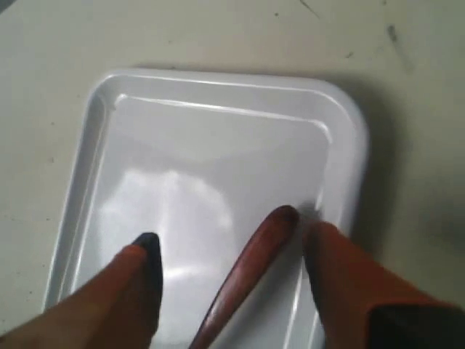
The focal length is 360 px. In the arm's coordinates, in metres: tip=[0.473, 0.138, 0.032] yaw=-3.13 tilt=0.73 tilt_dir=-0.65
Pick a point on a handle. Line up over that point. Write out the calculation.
Handle: pixel (250, 273)
Spot straight below the gripper: (286, 245)
Gap right in the picture: about -0.015 m
Gap up in the picture: about -0.013 m
Picture right, in the arm's axes = (cos(yaw), sin(yaw)) = (cos(-3.13), sin(-3.13)) = (-1.000, -0.012)
Picture up, in the arm's axes = (-sin(yaw), cos(yaw)) = (0.012, -1.000)
Move = gap right * picture right + gap up * picture up = -0.015 * (-1.000, -0.012) + (-0.013) * (0.012, -1.000) = (0.015, 0.013) m
New position = tip + move = (0.473, 0.138) + (0.015, 0.013) = (0.488, 0.151) m
Length of the move = sqrt(0.015^2 + 0.013^2) = 0.01985 m
Already lined up (within 0.02 m)? 0.01985 < 0.02, so yes
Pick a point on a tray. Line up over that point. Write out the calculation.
Tray: pixel (203, 145)
Spot straight below the gripper: (286, 245)
Gap right in the picture: about -0.054 m
Gap up in the picture: about 0.046 m
Picture right, in the arm's axes = (cos(yaw), sin(yaw)) = (cos(-3.13), sin(-3.13)) = (-1.000, -0.012)
Picture up, in the arm's axes = (-sin(yaw), cos(yaw)) = (0.012, -1.000)
Move = gap right * picture right + gap up * picture up = -0.054 * (-1.000, -0.012) + 0.046 * (0.012, -1.000) = (0.055, -0.045) m
New position = tip + move = (0.473, 0.138) + (0.055, -0.045) = (0.528, 0.093) m
Length of the move = sqrt(0.055^2 + (-0.045)^2) = 0.071 m
Already lined up (within 0.02 m)? 0.071 >= 0.02, so no
